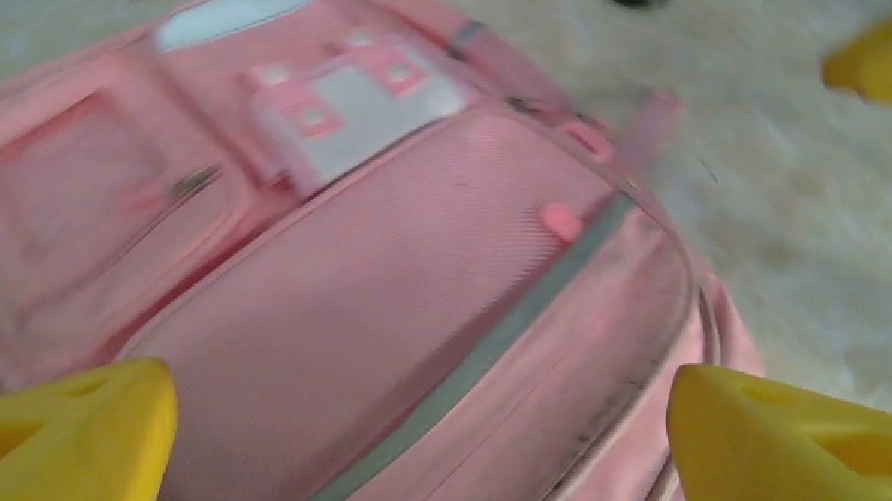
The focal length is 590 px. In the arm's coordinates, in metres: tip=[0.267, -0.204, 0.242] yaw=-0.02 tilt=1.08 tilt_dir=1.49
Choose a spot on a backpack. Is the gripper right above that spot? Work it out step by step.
Backpack: pixel (397, 307)
Where the gripper would land: (383, 493)
Error right in the picture: about 0.004 m
Error up in the picture: about 0.066 m
Picture right, in the arm's axes = (cos(yaw), sin(yaw)) = (cos(-0.02), sin(-0.02)) = (1.000, -0.020)
Picture up, in the arm's axes = (-sin(yaw), cos(yaw)) = (0.020, 1.000)
Move = error right * picture right + error up * picture up = 0.004 * (1.000, -0.020) + 0.066 * (0.020, 1.000) = (0.005, 0.066) m
Goal = tip + move = (0.267, -0.204) + (0.005, 0.066) = (0.272, -0.138) m
Length of the move = sqrt(0.005^2 + 0.066^2) = 0.066 m
Lined up (within 0.02 m)? 0.066 >= 0.02, so no
